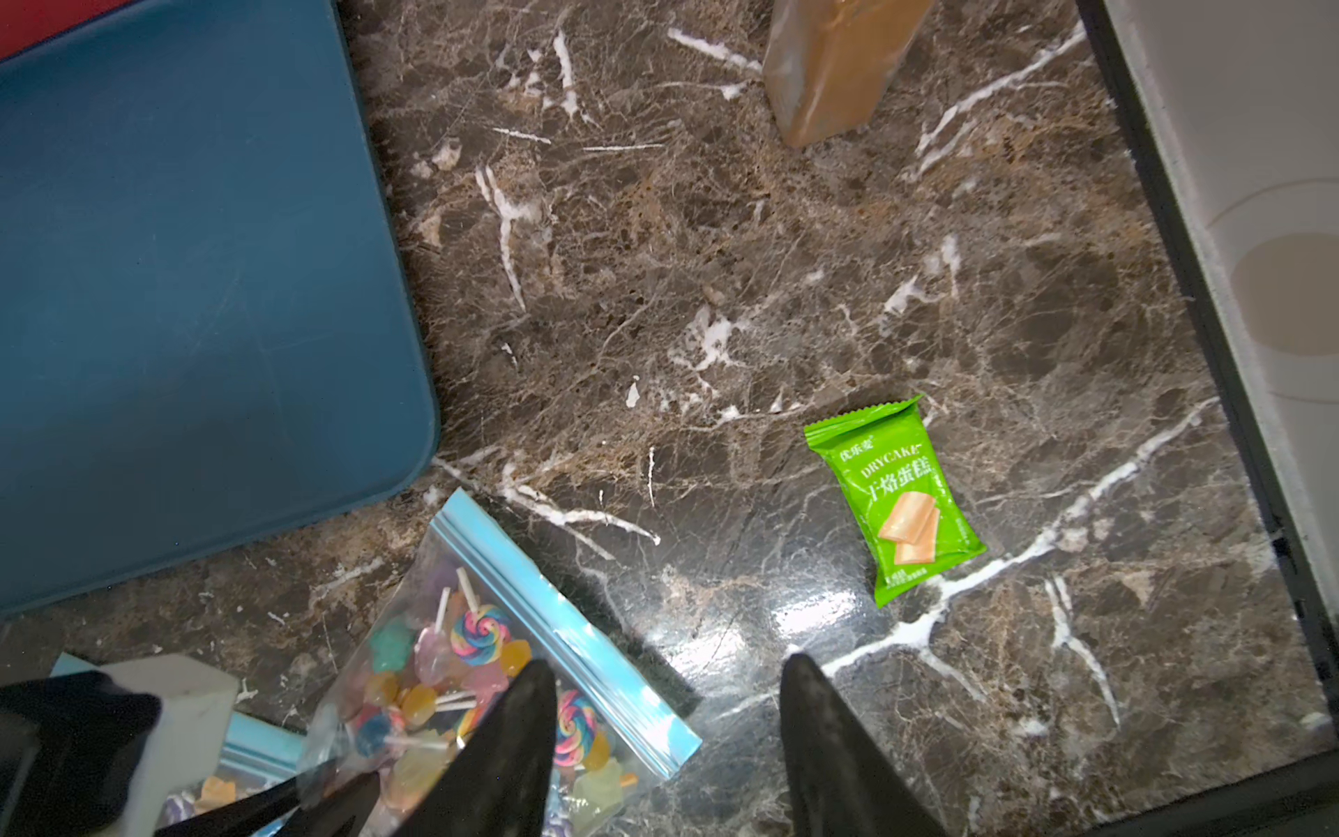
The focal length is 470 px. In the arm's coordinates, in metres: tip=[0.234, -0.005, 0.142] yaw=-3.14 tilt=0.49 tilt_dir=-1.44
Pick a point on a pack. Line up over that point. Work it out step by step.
Pack: pixel (894, 499)
Spot straight below the gripper: (688, 533)
Gap right in the picture ≈ 0.090 m
Gap up in the picture ≈ 0.019 m
Picture right, in the arm's axes = (cos(yaw), sin(yaw)) = (cos(-3.14), sin(-3.14)) = (-1.000, -0.002)
Picture up, in the arm's axes = (-sin(yaw), cos(yaw)) = (0.002, -1.000)
Move = gap right × picture right + gap up × picture up = 0.090 × (-1.000, -0.002) + 0.019 × (0.002, -1.000) = (-0.090, -0.019) m
Target = tip + move = (0.234, -0.005) + (-0.090, -0.019) = (0.144, -0.024) m
Distance to move = √((-0.090)² + (-0.019)²) = 0.092 m
Lined up to begin with (within 0.02 m)? 0.092 ≥ 0.02, so no
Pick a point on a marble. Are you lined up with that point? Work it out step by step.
Marble: pixel (651, 289)
Spot straight below the gripper: (688, 533)
Gap right in the picture ≈ -0.019 m
Gap up in the picture ≈ 0.110 m
Picture right, in the arm's axes = (cos(yaw), sin(yaw)) = (cos(-3.14), sin(-3.14)) = (-1.000, -0.002)
Picture up, in the arm's axes = (-sin(yaw), cos(yaw)) = (0.002, -1.000)
Move = gap right × picture right + gap up × picture up = -0.019 × (-1.000, -0.002) + 0.110 × (0.002, -1.000) = (0.019, -0.110) m
Target = tip + move = (0.234, -0.005) + (0.019, -0.110) = (0.253, -0.115) m
Distance to move = √(0.019² + (-0.110)²) = 0.112 m
Lined up (within 0.02 m)? 0.112 ≥ 0.02, so no
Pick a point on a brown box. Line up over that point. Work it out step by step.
Brown box: pixel (833, 65)
Spot straight below the gripper: (688, 533)
Gap right in the picture ≈ 0.052 m
Gap up in the picture ≈ 0.170 m
Picture right, in the arm's axes = (cos(yaw), sin(yaw)) = (cos(-3.14), sin(-3.14)) = (-1.000, -0.002)
Picture up, in the arm's axes = (-sin(yaw), cos(yaw)) = (0.002, -1.000)
Move = gap right × picture right + gap up × picture up = 0.052 × (-1.000, -0.002) + 0.170 × (0.002, -1.000) = (-0.052, -0.170) m
Target = tip + move = (0.234, -0.005) + (-0.052, -0.170) = (0.182, -0.175) m
Distance to move = √((-0.052)² + (-0.170)²) = 0.178 m
Lined up to begin with (within 0.02 m)? 0.178 ≥ 0.02, so no
